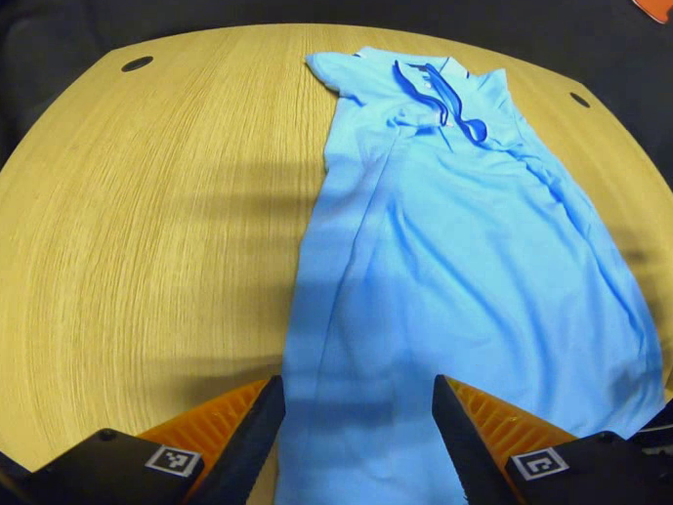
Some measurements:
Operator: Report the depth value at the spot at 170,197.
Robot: Around 225 mm
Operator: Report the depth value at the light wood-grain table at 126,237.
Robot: Around 203 mm
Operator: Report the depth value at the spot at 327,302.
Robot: Around 195 mm
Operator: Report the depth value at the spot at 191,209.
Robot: Around 222 mm
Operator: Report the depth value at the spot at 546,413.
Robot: Around 165 mm
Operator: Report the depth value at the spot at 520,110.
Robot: Around 358 mm
